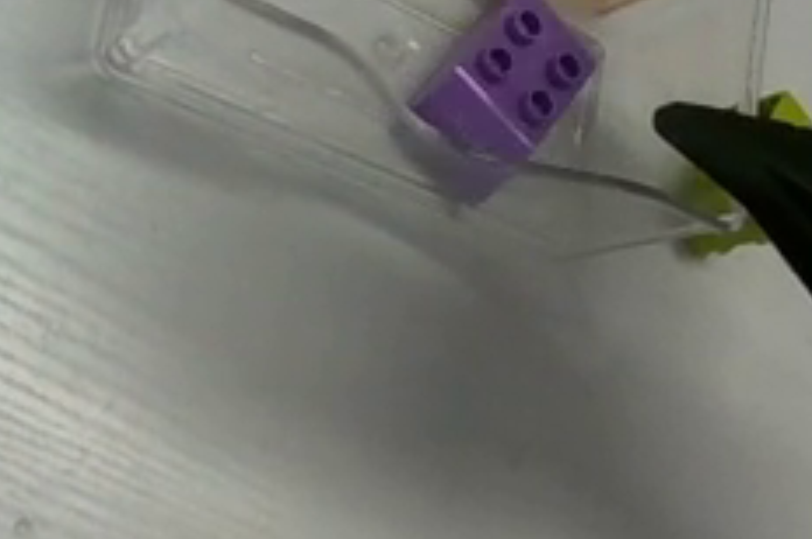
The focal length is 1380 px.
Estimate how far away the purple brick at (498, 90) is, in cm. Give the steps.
Physical span ≈ 3.6 cm
Opposite edges: (452, 49), (548, 135)
Span in pixels = √((548 - 452)² + (135 - 49)²) = 129 px
Distance = focal length × physical span / span in pixels = 1380 × 3.6 / 129 = 38.5 cm
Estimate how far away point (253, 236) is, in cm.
35.1
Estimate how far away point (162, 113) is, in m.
0.337
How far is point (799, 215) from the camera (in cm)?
31.5
